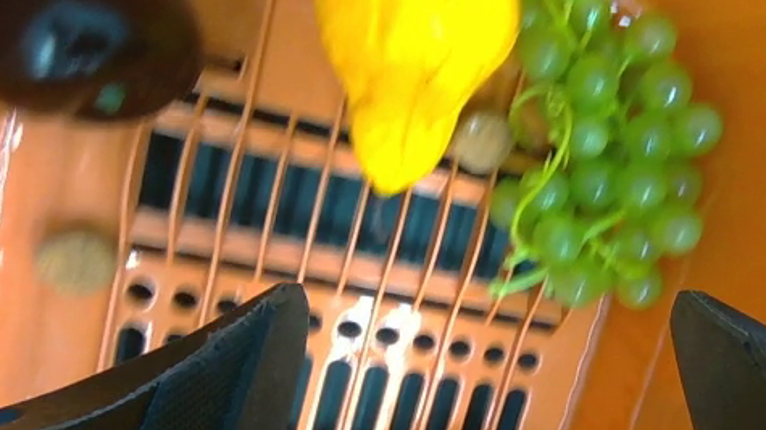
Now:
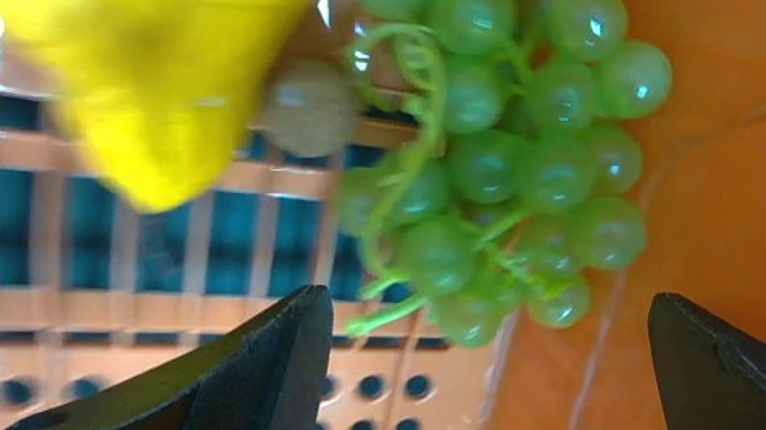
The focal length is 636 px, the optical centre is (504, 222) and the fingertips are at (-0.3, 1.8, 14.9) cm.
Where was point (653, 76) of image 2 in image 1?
[709, 127]
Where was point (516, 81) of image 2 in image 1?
[618, 127]
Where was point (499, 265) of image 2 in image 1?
[598, 253]
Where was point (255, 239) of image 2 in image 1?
[432, 227]
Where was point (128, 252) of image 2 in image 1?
[354, 226]
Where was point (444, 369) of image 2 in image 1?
[549, 350]
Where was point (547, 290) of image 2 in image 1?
[632, 273]
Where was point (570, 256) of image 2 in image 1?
[649, 243]
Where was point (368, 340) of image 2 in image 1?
[497, 313]
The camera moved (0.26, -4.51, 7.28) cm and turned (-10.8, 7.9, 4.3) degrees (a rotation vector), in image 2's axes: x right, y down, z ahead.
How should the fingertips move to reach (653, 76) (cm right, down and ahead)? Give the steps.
Match in image 1: (709, 127)
Lens distortion: small
Corrected for the turn = (709, 127) rotated by (10.8, -7.9, -4.3) degrees = (611, -8)
Shift in y = -8 - 76 = -84 px
Pixels from centre = -8 - 222 = -230 px
Depth = (focal length × move down - pixels from centre × move ahead) / shift = (636 × (-4.51) - (-230) × 7.28) / (-84) = (-2868.36 - (-1674.4)) / (-84) = -1193.96 / (-84) = 14.2 cm
Right of the camera = (x - centre x) × depth / focal length = (653 - 504) × 14.2 / 636 = 3.3 cm
Down from the camera = (y - centre y) × depth / focal length = (76 - 222) × 14.2 / 636 = -3.3 cm
Offset = (right, down, depth) - fingertips = (3.3, -3.3, 14.2) - (-0.3, 1.8, 14.9) = (3.6, -5.1, -0.7) cm
Between the fingers? no
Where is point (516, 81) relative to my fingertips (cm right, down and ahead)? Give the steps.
Match in image 1: (618, 127)
Lens distortion: small
Corrected for the turn = (618, 127) rotated by (10.8, -7.9, -4.3) degrees = (520, -4)
Shift in y = -4 - 81 = -85 px
Pixels from centre = -4 - 222 = -226 px
Depth = (focal length × move down - pixels from centre × move ahead) / shift = (636 × (-4.51) - (-226) × 7.28) / (-85) = (-2868.36 - (-1645.28)) / (-85) = -1223.08 / (-85) = 14.4 cm
Right of the camera = (x - centre x) × depth / focal length = (516 - 504) × 14.4 / 636 = 0.3 cm
Down from the camera = (y - centre y) × depth / focal length = (81 - 222) × 14.4 / 636 = -3.2 cm
Offset = (right, down, depth) - fingertips = (0.3, -3.2, 14.4) - (-0.3, 1.8, 14.9) = (0.6, -5.0, -0.5) cm
Between the fingers? no
